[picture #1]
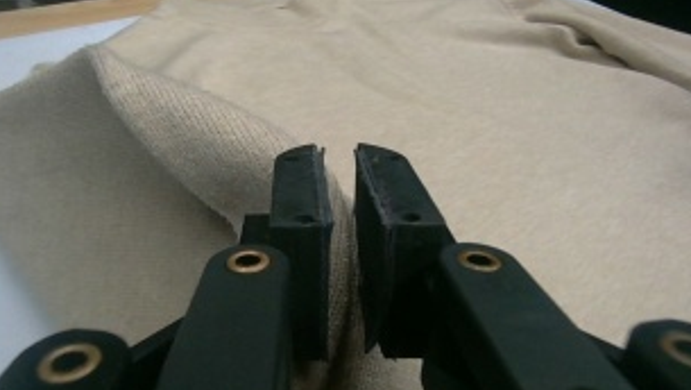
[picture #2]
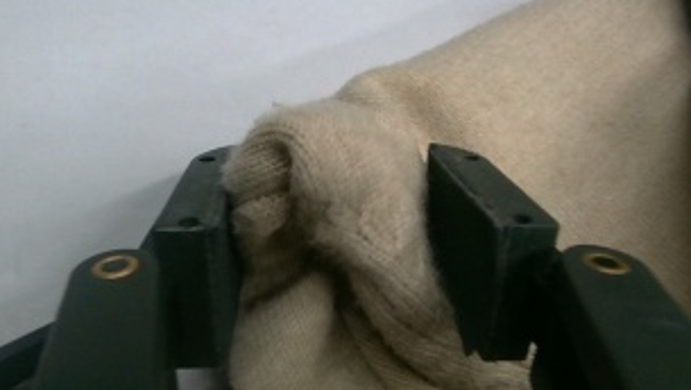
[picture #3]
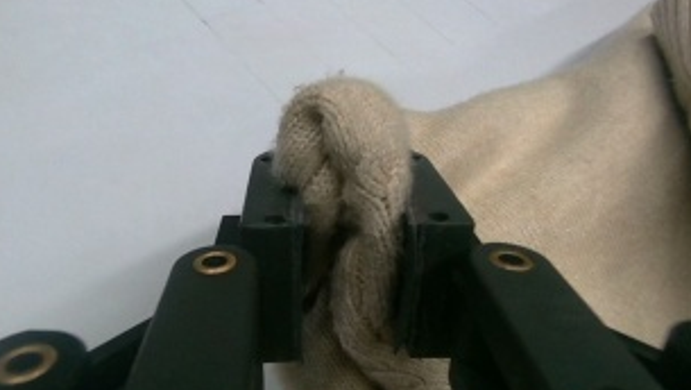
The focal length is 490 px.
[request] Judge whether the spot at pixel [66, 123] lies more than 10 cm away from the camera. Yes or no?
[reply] Yes
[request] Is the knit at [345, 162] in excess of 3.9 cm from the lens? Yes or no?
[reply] Yes
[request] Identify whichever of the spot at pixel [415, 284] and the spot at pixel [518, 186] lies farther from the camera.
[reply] Probably the spot at pixel [518, 186].
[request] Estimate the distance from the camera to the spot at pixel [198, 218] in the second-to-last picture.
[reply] Roughly 7.5 cm from the viewpoint.
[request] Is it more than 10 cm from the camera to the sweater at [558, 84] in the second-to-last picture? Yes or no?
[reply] Yes
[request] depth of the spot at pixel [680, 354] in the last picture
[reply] Close to 6.5 cm.
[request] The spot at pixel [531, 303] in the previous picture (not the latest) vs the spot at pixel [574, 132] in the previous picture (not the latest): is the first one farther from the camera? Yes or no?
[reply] No
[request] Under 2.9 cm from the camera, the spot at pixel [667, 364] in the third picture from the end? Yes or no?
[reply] No
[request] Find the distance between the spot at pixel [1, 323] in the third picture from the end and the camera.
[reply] It's roughly 18.7 cm from the lens.
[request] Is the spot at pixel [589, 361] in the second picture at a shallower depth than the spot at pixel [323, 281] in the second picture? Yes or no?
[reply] Yes
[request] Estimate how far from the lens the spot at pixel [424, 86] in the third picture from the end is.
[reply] 38.1 cm.
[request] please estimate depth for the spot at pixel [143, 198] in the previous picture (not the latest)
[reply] It's about 9.7 cm away.
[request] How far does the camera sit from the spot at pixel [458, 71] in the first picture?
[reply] About 41.0 cm from the camera.
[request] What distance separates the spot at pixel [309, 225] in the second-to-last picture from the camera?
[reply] I'd estimate 8.9 cm.
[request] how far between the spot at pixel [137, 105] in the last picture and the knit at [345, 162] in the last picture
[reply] Roughly 12.9 cm.
